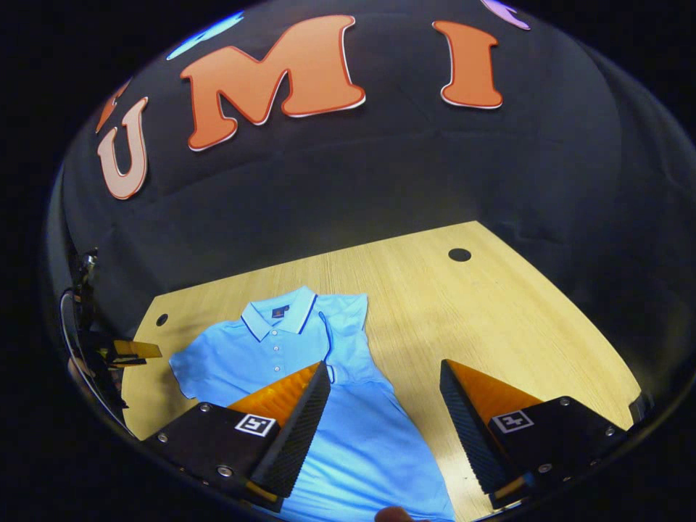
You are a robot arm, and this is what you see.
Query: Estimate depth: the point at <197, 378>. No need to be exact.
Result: 12 in from the camera.
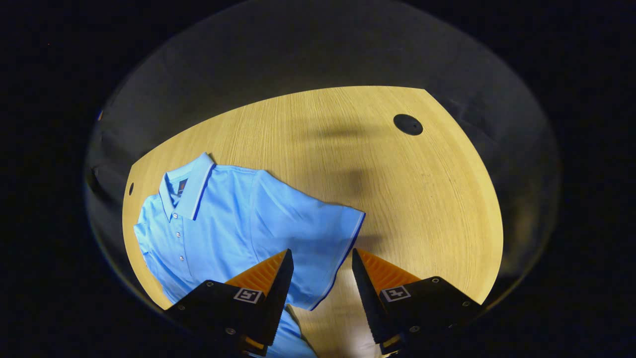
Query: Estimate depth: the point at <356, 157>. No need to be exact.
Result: 7 in from the camera.
